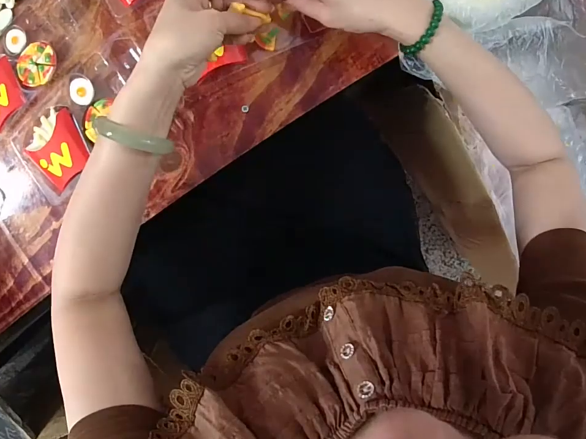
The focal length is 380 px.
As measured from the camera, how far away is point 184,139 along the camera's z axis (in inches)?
15.28

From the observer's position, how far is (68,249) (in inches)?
10.61

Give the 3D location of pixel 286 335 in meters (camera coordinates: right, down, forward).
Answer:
(-0.004, 0.088, 0.277)

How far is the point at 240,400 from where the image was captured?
0.244 meters

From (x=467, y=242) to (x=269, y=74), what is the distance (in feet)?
2.157

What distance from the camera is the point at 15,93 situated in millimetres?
341

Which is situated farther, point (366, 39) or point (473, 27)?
point (366, 39)

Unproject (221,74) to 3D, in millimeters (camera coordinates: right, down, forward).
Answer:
(-74, -155, 374)

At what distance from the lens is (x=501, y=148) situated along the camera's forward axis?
30.8 centimetres

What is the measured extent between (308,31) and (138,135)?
0.688ft

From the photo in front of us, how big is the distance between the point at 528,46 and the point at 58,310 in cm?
59.5

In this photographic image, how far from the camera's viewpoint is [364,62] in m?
0.382

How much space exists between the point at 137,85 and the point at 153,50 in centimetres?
2.9

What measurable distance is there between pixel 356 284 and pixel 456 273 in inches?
40.60

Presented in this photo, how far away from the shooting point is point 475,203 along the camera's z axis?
2.125 feet

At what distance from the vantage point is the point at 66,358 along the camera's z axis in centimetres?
25.7

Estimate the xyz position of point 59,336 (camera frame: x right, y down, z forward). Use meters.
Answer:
(-0.201, 0.104, 0.270)

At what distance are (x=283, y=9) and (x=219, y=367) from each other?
0.331 meters

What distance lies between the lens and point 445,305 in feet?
0.881
